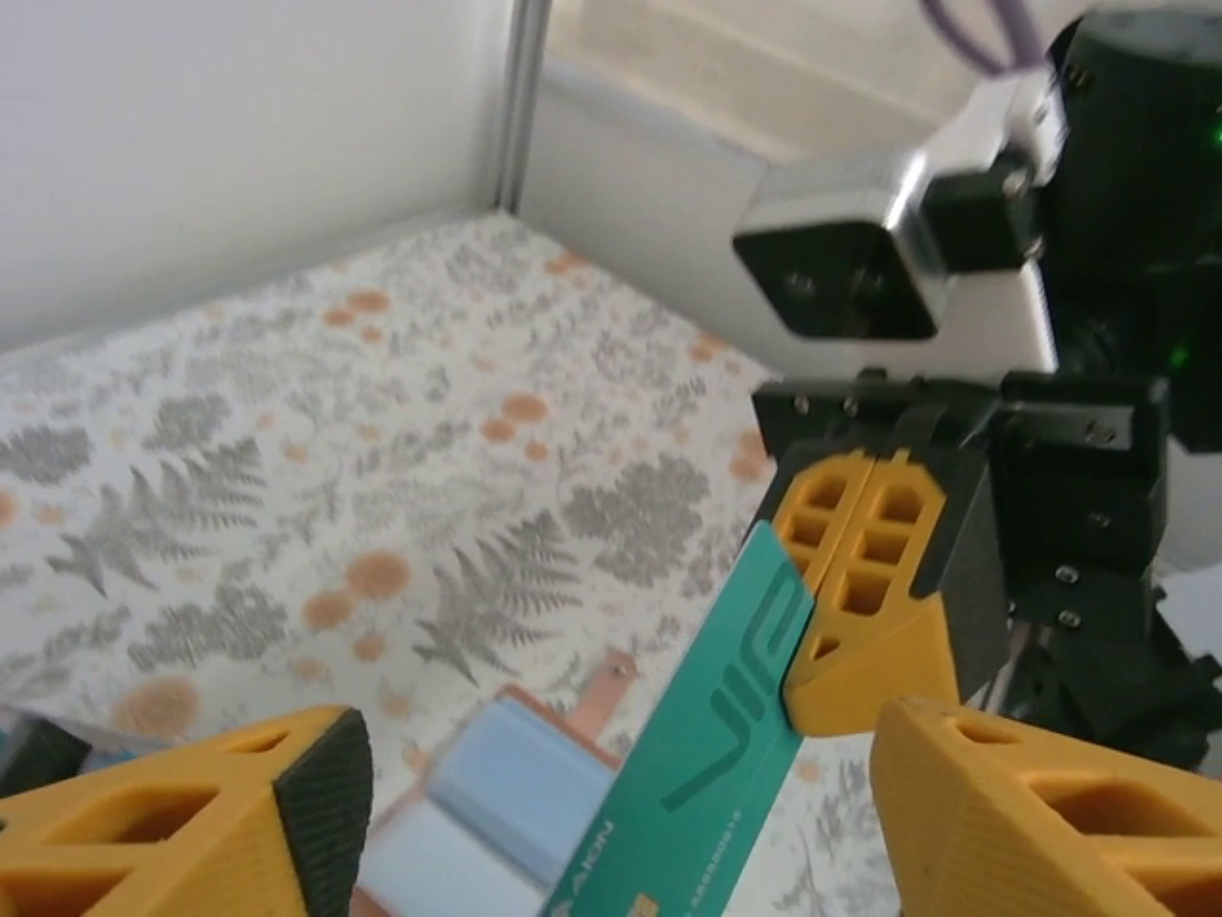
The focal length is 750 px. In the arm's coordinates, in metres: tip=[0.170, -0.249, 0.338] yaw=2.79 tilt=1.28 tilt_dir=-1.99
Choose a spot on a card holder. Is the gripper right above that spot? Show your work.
Card holder: pixel (485, 831)
Going straight down, the gripper lands at: (561, 865)
Error right in the image ≈ -0.001 m
Error up in the image ≈ 0.110 m
Image right, in the arm's axes = (cos(yaw), sin(yaw)) = (cos(2.79), sin(2.79)) = (-0.939, 0.344)
Image up, in the arm's axes = (-sin(yaw), cos(yaw)) = (-0.344, -0.939)
Move = error right · image right + error up · image up = -0.001 · (-0.939, 0.344) + 0.110 · (-0.344, -0.939) = (-0.037, -0.104) m
Goal = tip + move = (0.170, -0.249) + (-0.037, -0.104) = (0.133, -0.353) m
Length of the move = √((-0.037)² + (-0.104)²) = 0.110 m
Lined up (within 0.02 m)? 0.110 ≥ 0.02, so no
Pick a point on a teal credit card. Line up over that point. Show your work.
Teal credit card: pixel (663, 851)
Going straight down, the gripper lands at: (561, 865)
Error right in the image ≈ 0.020 m
Error up in the image ≈ 0.007 m
Image right, in the arm's axes = (cos(yaw), sin(yaw)) = (cos(2.79), sin(2.79)) = (-0.939, 0.344)
Image up, in the arm's axes = (-sin(yaw), cos(yaw)) = (-0.344, -0.939)
Move = error right · image right + error up · image up = 0.020 · (-0.939, 0.344) + 0.007 · (-0.344, -0.939) = (-0.021, 0.000) m
Goal = tip + move = (0.170, -0.249) + (-0.021, 0.000) = (0.149, -0.249) m
Length of the move = √((-0.021)² + 0.000²) = 0.021 m
Already lined up (within 0.02 m)? 0.021 ≥ 0.02, so no
